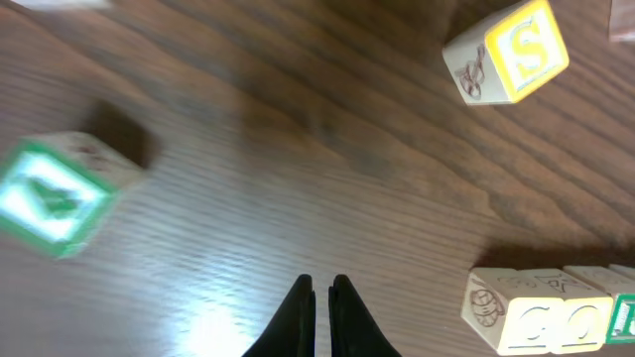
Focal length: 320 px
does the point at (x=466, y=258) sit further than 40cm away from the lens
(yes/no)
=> no
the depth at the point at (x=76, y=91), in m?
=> about 0.12m
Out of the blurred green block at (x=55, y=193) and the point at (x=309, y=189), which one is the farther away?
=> the point at (x=309, y=189)
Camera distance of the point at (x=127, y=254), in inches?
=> about 5in
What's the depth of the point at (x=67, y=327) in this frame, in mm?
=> about 139mm
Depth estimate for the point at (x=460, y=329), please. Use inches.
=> about 7in
